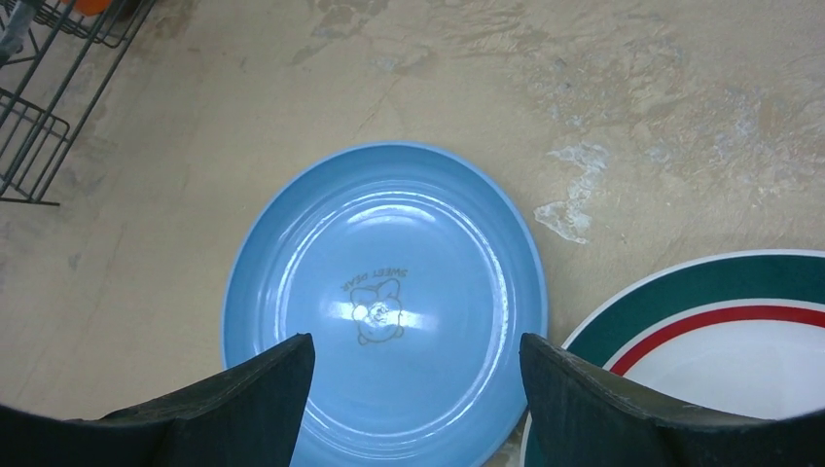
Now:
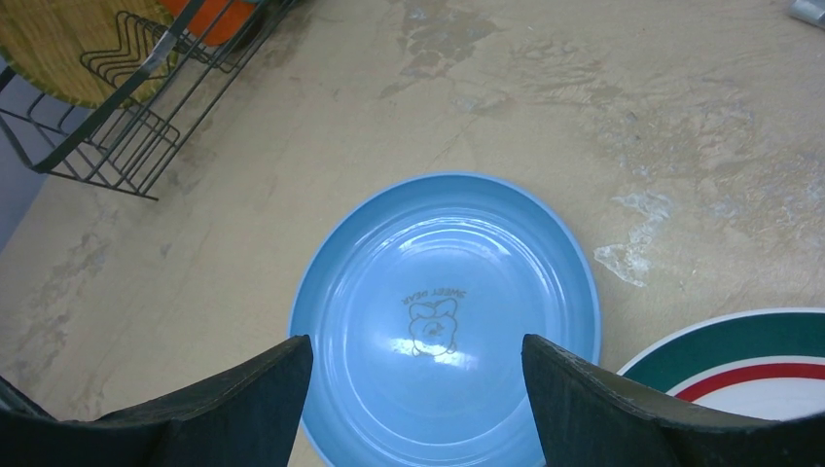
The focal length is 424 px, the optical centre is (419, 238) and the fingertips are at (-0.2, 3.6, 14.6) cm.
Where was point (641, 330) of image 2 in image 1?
[587, 288]
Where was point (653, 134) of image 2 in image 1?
[583, 80]
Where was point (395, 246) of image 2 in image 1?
[328, 229]
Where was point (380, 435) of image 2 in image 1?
[330, 429]
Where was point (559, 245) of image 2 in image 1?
[497, 211]
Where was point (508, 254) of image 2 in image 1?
[448, 225]
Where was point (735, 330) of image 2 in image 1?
[679, 280]
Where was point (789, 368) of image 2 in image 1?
[728, 312]
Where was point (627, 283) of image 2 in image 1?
[570, 241]
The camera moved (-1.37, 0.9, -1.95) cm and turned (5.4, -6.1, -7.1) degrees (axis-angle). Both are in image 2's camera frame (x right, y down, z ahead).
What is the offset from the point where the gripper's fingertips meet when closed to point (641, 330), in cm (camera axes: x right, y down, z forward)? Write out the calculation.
Same point in image 1: (587, 288)
Lens distortion: small
Corrected for the turn = (587, 288) rotated by (-5.4, 6.1, 7.1) degrees = (635, 357)
Disparity in y = 357 − 330 = 27 px
Pixels from centre = 357 − 238 = 119 px
Depth = (focal length × move down − pixels from centre × move ahead) / disparity = (424 × 0.9 − 119 × (-1.95)) / 27 = (381.6 − (-232.05)) / 27 = 613.65 / 27 = 22.7 cm
Right of the camera = (x − centre x) × depth / focal length = (641 − 419) × 22.7 / 424 = 11.9 cm
Down from the camera = (y − centre y) × depth / focal length = (330 − 238) × 22.7 / 424 = 4.9 cm
From the fingertips = (right, down, depth) − fingertips = (11.9, 4.9, 22.7) − (-0.2, 3.6, 14.6) = (12.1, 1.3, 8.1) cm
Between the fingers? no
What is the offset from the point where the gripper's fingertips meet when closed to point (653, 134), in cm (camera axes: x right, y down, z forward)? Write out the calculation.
Same point in image 1: (583, 80)
Lens distortion: small
Corrected for the turn = (583, 80) rotated by (-5.4, 6.1, 7.1) degrees = (648, 142)
Disparity in y = 142 − 134 = 8 px, too small to triangulate
Depth ≈ 26.6 cm
Right of the camera = (x − centre x) × depth / focal length = (653 − 419) × 26.6 / 424 = 14.7 cm
Down from the camera = (y − centre y) × depth / focal length = (134 − 238) × 26.6 / 424 = -6.5 cm
From the fingertips = (right, down, depth) − fingertips = (14.7, -6.5, 26.6) − (-0.2, 3.6, 14.6) = (14.9, -10.1, 12.0) cm
Between the fingers? no
